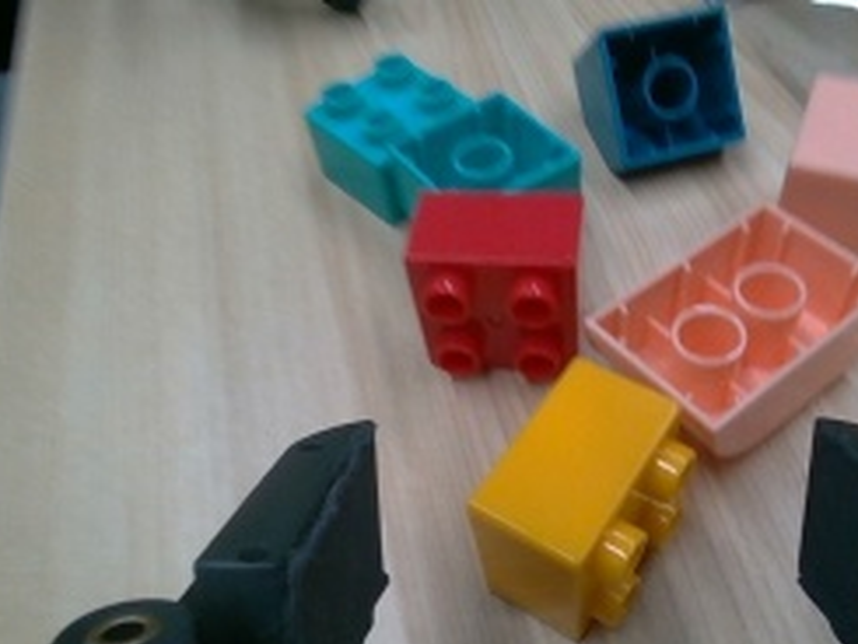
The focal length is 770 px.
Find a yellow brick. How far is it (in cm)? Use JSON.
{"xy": [576, 502], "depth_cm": 10.9}
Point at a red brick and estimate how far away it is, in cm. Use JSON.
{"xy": [495, 278], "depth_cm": 13.8}
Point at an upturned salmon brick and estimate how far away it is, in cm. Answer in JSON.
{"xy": [740, 330], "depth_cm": 13.3}
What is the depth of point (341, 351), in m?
0.166
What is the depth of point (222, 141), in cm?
21.2
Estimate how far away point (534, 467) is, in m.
0.112
